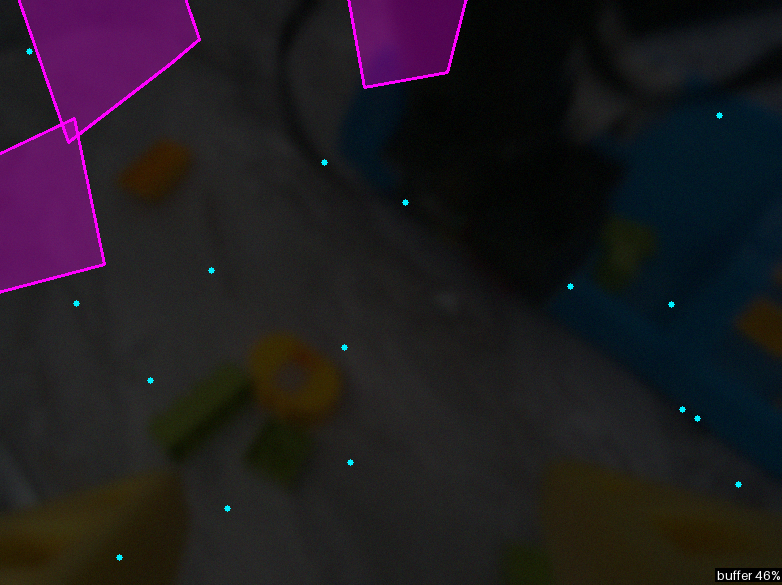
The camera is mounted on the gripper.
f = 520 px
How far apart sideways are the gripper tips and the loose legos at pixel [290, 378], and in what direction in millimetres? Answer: left: 41 mm
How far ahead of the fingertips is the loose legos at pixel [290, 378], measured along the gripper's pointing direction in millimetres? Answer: 201 mm
